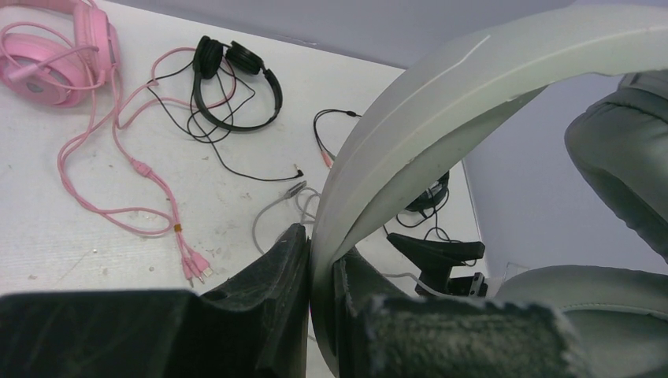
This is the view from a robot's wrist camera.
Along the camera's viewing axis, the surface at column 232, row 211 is 58 cm out.
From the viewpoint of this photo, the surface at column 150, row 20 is 61 cm away.
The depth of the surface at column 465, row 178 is 92 cm.
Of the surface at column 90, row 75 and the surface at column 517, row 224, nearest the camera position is the surface at column 90, row 75.
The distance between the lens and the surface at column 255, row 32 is 71 cm.
